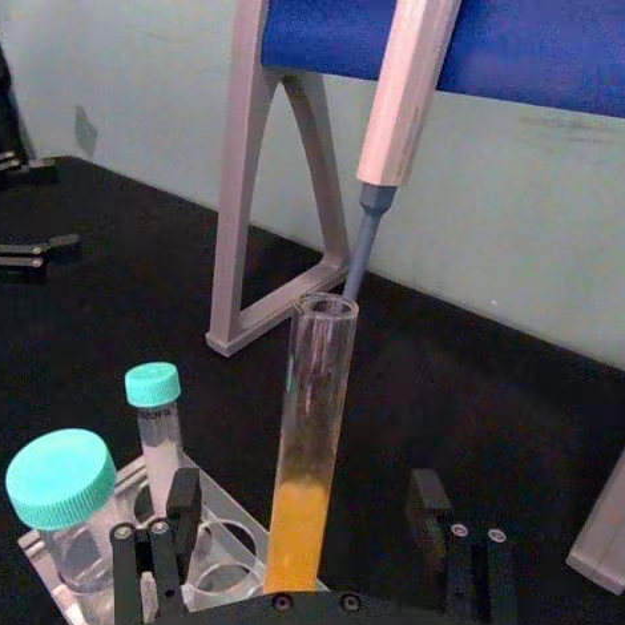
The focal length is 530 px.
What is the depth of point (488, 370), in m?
0.385
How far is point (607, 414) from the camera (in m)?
0.347
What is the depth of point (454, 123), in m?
0.385
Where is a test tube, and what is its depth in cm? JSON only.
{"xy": [313, 412], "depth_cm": 15.2}
